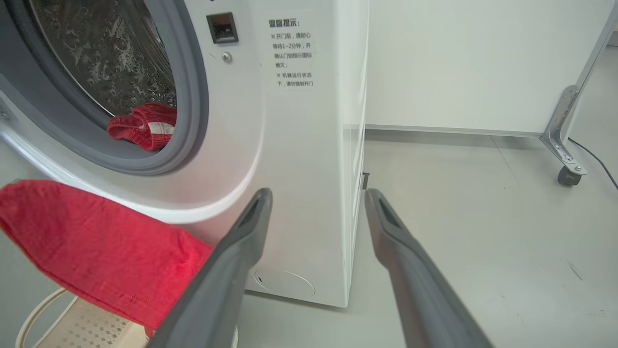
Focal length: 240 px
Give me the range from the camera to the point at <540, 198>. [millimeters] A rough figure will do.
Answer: 569 mm
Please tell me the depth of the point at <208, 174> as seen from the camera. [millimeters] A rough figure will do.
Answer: 284 mm
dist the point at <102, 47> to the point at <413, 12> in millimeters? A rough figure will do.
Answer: 704 mm
